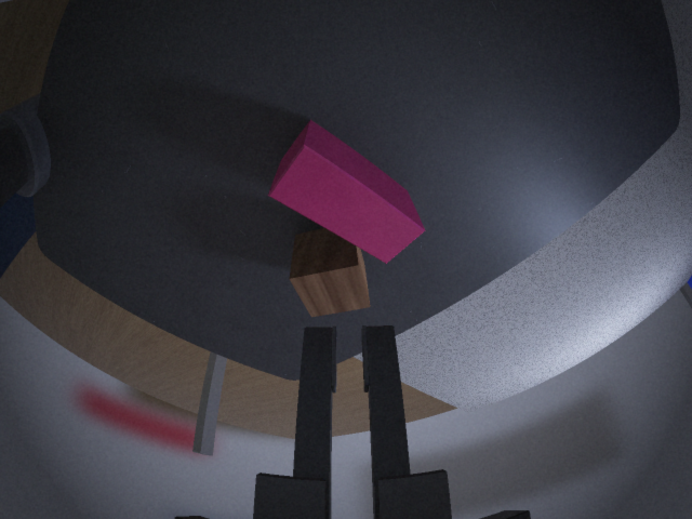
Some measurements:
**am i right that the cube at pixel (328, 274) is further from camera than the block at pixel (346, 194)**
yes

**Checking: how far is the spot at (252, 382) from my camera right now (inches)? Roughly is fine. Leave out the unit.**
89

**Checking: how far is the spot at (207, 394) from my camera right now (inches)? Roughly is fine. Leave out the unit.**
53

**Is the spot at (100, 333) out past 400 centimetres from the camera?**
no

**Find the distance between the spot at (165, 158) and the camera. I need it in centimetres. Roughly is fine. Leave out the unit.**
15

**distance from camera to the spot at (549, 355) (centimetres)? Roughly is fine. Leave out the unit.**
47

